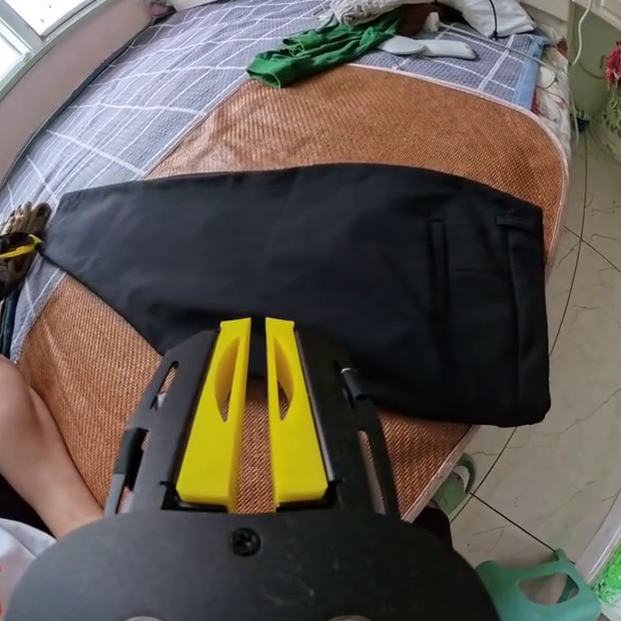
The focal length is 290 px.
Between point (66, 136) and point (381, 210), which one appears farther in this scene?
point (66, 136)

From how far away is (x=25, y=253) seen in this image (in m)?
0.688

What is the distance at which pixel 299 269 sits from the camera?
43.5 cm

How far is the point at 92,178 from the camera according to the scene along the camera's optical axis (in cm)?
77.5

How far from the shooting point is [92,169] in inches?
31.59

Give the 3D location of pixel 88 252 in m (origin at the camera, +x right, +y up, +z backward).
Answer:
(-0.550, 0.158, -0.577)

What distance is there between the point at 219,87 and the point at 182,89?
0.221 metres

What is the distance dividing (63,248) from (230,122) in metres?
0.607

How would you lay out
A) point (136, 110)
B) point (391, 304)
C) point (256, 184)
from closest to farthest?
point (391, 304) → point (256, 184) → point (136, 110)

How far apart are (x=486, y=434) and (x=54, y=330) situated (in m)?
1.474

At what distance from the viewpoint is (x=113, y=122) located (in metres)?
0.930

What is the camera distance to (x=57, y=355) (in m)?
0.533

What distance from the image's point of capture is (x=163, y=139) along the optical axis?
2.379 feet

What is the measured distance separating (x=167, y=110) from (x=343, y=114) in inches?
26.28

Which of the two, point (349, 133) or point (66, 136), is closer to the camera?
point (349, 133)

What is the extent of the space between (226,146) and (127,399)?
613mm

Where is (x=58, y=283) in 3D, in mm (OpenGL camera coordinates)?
(-708, 92, -612)

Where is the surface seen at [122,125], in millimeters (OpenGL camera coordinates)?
(-734, 786, -880)

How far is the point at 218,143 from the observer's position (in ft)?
2.088

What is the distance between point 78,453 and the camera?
426mm

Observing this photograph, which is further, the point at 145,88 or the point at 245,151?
the point at 145,88

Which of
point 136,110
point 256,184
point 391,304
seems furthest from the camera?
point 136,110

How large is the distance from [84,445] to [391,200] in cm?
74.7
